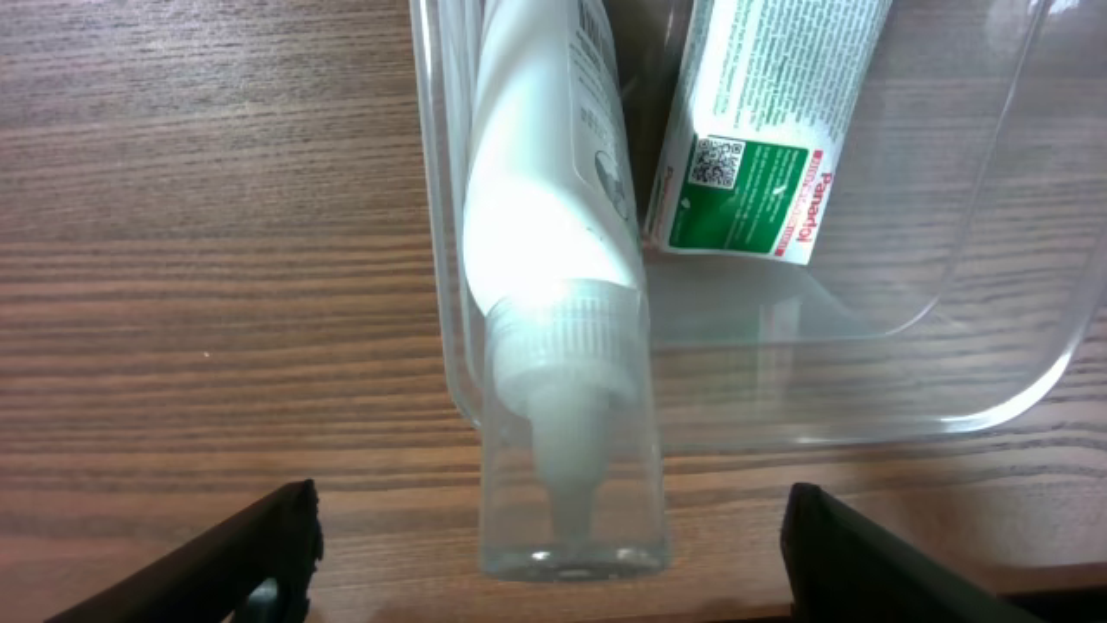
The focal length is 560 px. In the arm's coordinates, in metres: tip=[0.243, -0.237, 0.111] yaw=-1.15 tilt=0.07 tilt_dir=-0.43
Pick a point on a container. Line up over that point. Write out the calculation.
Container: at (902, 340)
Spot straight below the gripper: (550, 511)
Gap right in the image ≈ 0.150 m
Gap up in the image ≈ -0.030 m (measured parallel to the ground, though from here the point appears above the landing spot)
Image right, in the arm's axes = (cos(yaw), sin(yaw)) = (cos(-1.15), sin(-1.15)) = (0.408, -0.913)
Image up, in the arm's axes = (-sin(yaw), cos(yaw)) = (0.913, 0.408)
Move = gap right × image right + gap up × image up = 0.150 × (0.408, -0.913) + (-0.030) × (0.913, 0.408) = (0.034, -0.149) m
New position = tip + move = (0.243, -0.237) + (0.034, -0.149) = (0.277, -0.386) m
Length of the move = √(0.034² + (-0.149)²) = 0.153 m
Lined up already (within 0.02 m)? 0.153 ≥ 0.02, so no
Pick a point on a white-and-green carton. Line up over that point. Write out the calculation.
White-and-green carton: at (779, 52)
Spot straight below the gripper: (550, 511)
Gap right in the image ≈ 0.063 m
Gap up in the image ≈ 0.074 m
Image right, in the arm's axes = (cos(yaw), sin(yaw)) = (cos(-1.15), sin(-1.15)) = (0.408, -0.913)
Image up, in the arm's axes = (-sin(yaw), cos(yaw)) = (0.913, 0.408)
Move = gap right × image right + gap up × image up = 0.063 × (0.408, -0.913) + 0.074 × (0.913, 0.408) = (0.093, -0.027) m
New position = tip + move = (0.243, -0.237) + (0.093, -0.027) = (0.336, -0.264) m
Length of the move = √(0.093² + (-0.027)²) = 0.097 m
Lined up already (within 0.02 m)? 0.097 ≥ 0.02, so no
